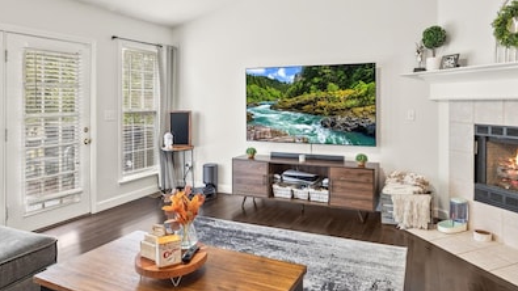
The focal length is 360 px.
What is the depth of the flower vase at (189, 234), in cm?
179.0
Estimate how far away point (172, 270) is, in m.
1.630
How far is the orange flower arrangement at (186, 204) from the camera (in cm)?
172.9
